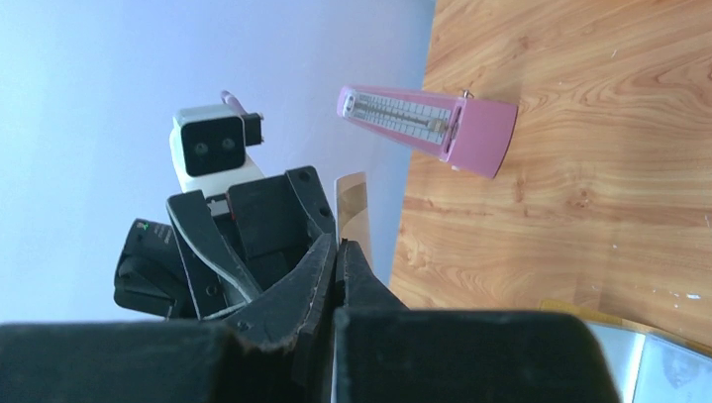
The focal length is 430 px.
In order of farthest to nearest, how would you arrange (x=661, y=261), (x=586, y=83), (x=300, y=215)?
(x=586, y=83) > (x=661, y=261) > (x=300, y=215)

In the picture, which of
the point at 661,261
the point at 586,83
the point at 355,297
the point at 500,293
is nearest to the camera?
the point at 355,297

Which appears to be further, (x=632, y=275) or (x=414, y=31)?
(x=414, y=31)

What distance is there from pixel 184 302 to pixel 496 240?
1.125 feet

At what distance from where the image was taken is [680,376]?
0.272m

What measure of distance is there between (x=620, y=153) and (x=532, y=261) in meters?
0.137

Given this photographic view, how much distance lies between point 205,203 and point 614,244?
31.9 cm

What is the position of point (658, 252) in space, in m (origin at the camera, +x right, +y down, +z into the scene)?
(0.224, 0.038, 0.312)

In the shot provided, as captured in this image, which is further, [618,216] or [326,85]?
[326,85]

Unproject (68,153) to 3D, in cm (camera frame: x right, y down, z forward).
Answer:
(-47.1, -7.8, 68.9)

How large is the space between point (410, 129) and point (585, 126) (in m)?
0.186

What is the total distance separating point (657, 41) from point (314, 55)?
567 mm

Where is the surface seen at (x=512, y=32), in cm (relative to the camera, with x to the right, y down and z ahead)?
(20.1, -21.7, 53.8)

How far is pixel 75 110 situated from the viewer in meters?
0.688

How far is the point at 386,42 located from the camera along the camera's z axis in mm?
818

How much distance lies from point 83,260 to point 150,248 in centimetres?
48.9

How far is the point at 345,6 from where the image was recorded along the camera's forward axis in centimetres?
79.5

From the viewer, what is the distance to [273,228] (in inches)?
10.92

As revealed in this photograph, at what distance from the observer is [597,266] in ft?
1.181

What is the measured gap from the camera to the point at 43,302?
2.262 ft

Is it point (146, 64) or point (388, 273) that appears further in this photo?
point (388, 273)

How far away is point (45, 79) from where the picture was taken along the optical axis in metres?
0.675

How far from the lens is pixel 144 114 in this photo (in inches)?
28.15
